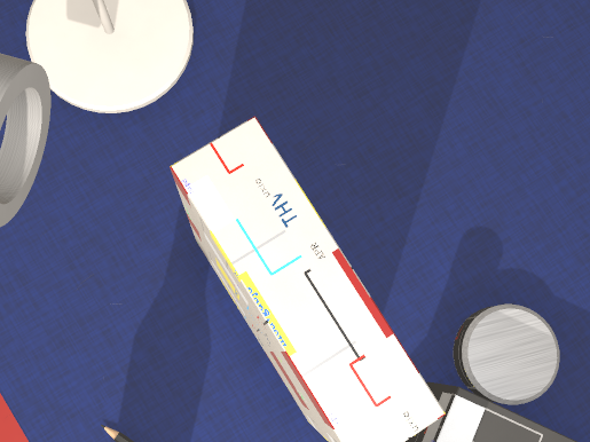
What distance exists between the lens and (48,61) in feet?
2.286

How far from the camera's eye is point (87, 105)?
2.278 ft

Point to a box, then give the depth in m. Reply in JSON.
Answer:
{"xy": [303, 297], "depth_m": 0.408}

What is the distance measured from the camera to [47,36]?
0.701m

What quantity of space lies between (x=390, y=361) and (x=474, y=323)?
281 mm

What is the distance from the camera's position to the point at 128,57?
0.703m

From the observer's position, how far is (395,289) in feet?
2.297

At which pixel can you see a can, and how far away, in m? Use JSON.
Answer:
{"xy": [506, 354], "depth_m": 0.663}

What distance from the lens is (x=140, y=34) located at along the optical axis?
0.707 m

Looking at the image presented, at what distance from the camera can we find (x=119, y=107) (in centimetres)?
69.6

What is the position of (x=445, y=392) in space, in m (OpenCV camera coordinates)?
(0.119, 0.136, 0.619)

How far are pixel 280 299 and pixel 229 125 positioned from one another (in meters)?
0.337

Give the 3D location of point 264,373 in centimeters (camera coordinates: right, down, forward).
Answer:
(-2.7, 13.4, 67.9)

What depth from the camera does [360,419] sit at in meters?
0.400
